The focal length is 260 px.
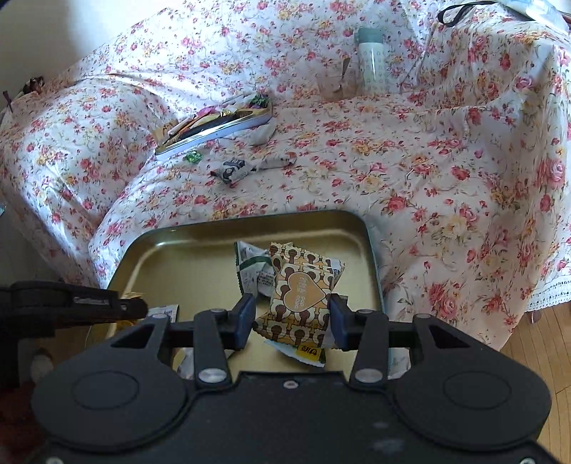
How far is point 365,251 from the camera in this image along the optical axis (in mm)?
275

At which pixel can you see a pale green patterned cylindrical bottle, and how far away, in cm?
[371, 57], 49.8 cm

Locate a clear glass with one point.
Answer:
[335, 83]

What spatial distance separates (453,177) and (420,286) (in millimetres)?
151

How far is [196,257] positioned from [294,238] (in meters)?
0.128

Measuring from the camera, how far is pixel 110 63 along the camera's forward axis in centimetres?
51.8

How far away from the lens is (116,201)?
1.624 ft

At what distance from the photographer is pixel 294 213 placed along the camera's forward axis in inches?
12.08

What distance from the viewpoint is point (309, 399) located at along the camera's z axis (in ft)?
0.161

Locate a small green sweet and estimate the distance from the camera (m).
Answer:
(192,156), 0.509 m

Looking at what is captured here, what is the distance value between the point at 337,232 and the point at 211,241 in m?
0.160

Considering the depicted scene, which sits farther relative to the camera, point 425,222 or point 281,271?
point 425,222

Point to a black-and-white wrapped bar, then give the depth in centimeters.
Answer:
(235, 169), 39.0 centimeters

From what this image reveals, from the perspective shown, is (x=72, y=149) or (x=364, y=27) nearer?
(x=72, y=149)

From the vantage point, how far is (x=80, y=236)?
1.420 ft

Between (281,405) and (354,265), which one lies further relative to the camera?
(354,265)

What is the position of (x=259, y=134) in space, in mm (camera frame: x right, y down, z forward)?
(-67, -203, 516)

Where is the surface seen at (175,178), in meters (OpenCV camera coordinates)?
(-0.229, -0.110, 0.478)

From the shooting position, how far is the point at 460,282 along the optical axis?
0.259 metres

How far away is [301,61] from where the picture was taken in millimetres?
586

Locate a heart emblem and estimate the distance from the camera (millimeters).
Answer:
(299, 289), 140 millimeters

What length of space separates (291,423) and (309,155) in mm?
400
